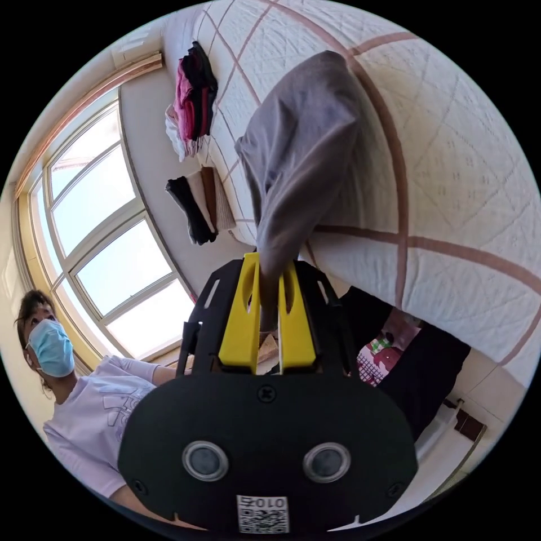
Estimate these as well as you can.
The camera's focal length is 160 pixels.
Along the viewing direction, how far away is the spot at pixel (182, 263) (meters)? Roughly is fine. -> 1.3
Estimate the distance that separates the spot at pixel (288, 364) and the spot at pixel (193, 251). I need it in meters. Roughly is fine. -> 1.4
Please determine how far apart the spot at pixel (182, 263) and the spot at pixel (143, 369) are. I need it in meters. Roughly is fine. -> 1.2
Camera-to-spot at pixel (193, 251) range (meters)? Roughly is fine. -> 1.3
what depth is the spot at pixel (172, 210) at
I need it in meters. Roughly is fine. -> 1.1
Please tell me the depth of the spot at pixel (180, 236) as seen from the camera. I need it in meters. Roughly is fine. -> 1.2
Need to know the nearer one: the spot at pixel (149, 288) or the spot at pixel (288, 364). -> spot at pixel (288, 364)
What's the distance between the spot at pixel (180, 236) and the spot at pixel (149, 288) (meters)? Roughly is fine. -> 0.8
